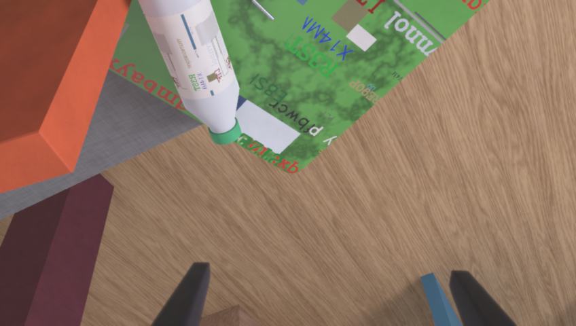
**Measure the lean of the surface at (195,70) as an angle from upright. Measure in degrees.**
87 degrees.

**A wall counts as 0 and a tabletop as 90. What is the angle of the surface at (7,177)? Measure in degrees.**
90 degrees.

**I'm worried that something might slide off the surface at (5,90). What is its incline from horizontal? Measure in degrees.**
90 degrees.

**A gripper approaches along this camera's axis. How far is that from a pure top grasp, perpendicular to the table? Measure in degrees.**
42 degrees.

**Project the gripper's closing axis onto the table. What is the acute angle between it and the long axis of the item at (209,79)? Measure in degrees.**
77 degrees.

